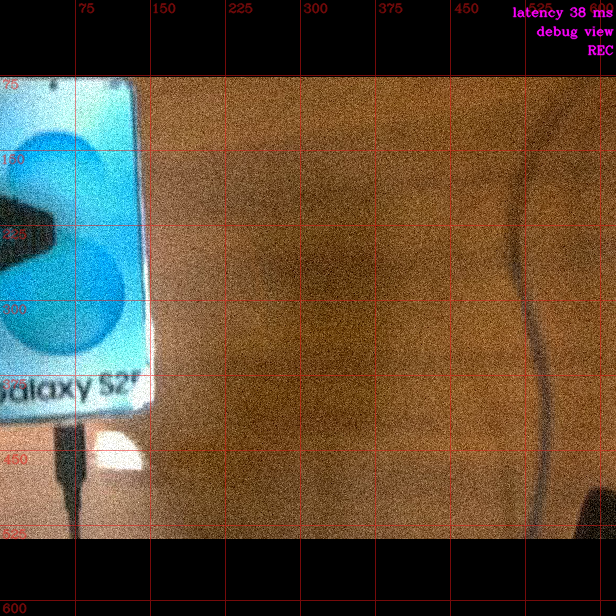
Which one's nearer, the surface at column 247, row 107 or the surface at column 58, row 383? The surface at column 58, row 383, it seems.
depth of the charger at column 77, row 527 That's 40.0 centimetres.
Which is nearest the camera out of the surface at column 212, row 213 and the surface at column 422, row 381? The surface at column 422, row 381 is closer.
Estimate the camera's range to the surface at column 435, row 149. I'd estimate 41.0 centimetres.
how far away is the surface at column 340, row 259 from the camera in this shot Roughly 40.7 centimetres.
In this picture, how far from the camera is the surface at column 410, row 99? 42.4 centimetres or so.
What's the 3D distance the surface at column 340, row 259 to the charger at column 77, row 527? They're about 22.2 centimetres apart.
